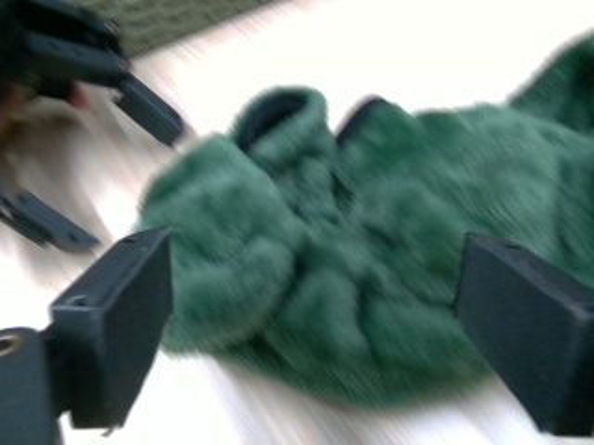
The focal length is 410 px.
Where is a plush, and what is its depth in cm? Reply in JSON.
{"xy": [320, 217], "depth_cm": 17.8}
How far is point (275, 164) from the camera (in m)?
0.178
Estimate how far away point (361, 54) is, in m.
0.285
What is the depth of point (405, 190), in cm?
16.2
